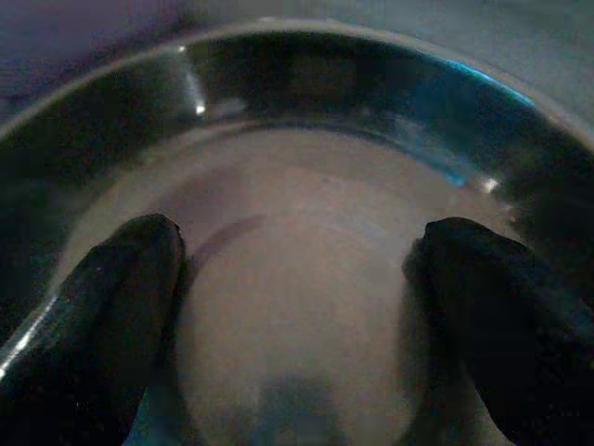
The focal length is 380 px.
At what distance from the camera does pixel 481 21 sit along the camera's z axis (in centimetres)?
14.3

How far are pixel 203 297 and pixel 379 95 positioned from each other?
8.3 centimetres

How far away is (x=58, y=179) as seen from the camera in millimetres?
107

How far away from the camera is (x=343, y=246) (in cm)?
10.5

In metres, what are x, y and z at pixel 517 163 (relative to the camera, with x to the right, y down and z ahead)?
(0.063, -0.016, 0.107)

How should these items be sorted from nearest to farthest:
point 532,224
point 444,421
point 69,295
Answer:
point 69,295 → point 444,421 → point 532,224

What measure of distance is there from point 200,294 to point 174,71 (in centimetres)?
7.1

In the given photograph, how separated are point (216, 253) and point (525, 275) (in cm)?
7.4

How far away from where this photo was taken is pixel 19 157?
98 mm

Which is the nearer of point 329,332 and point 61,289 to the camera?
point 61,289

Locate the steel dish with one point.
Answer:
(325, 75)

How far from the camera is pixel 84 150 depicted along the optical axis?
110mm

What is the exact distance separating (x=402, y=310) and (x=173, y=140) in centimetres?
8.8

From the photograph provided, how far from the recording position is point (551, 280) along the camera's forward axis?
0.06m

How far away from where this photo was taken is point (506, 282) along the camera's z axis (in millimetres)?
65

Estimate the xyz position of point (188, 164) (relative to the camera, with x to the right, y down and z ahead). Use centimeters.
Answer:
(-3.5, -1.8, 12.1)

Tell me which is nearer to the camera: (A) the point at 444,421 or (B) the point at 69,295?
(B) the point at 69,295

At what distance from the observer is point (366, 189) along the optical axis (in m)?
0.12
